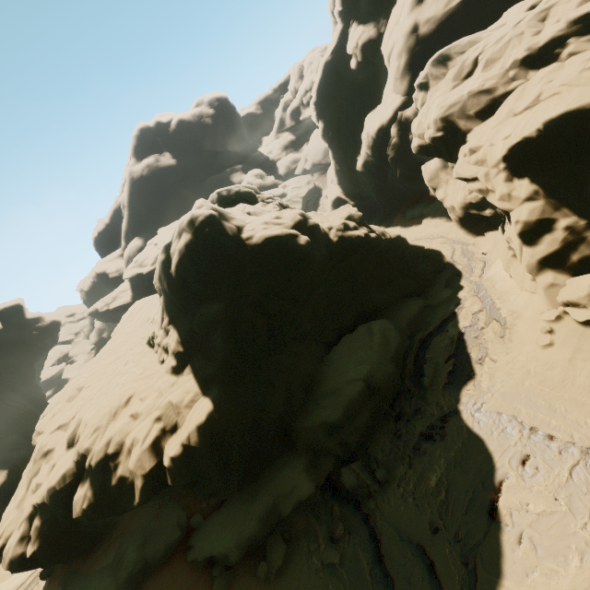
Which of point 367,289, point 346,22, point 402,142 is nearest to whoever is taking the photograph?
point 367,289

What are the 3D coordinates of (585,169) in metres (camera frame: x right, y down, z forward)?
(11.04, -4.78, 11.20)

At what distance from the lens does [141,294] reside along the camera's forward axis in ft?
161

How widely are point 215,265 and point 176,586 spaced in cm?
1184

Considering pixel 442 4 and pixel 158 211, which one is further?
pixel 158 211

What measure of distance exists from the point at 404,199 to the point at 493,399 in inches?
1161

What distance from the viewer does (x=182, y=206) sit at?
247 feet

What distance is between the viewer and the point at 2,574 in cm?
2167

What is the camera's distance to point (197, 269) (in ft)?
38.5

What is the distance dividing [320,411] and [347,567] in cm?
480

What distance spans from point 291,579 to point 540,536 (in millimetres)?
7227

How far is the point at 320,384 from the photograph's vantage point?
524 inches

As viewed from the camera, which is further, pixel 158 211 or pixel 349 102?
pixel 158 211

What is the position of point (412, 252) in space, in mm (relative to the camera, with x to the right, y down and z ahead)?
(7433, -2711, 18656)

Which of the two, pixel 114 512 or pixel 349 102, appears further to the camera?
pixel 349 102

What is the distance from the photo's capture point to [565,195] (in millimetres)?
11281

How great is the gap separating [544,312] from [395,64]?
25.3 meters

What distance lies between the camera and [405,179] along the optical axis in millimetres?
29812

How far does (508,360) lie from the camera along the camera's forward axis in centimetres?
1148

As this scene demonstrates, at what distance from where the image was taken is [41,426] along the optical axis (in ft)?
60.3

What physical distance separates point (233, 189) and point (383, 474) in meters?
17.3

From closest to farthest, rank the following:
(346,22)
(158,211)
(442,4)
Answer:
(442,4), (346,22), (158,211)

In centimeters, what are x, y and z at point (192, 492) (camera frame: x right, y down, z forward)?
(-378, 727, 1085)
